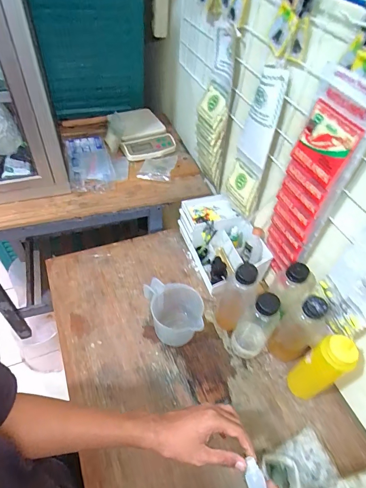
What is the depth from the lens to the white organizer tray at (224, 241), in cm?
78.4
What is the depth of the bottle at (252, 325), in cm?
60.4
